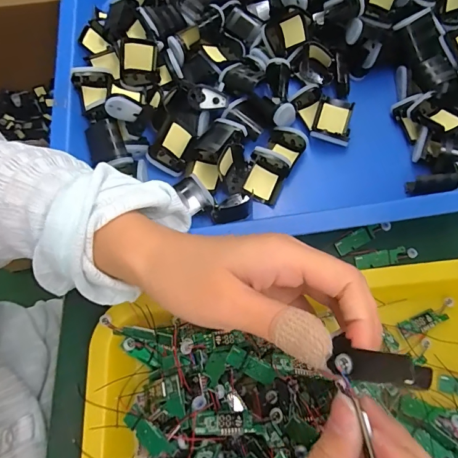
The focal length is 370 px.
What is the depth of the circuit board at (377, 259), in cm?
31.5
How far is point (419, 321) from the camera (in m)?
0.287
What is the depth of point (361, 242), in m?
0.321
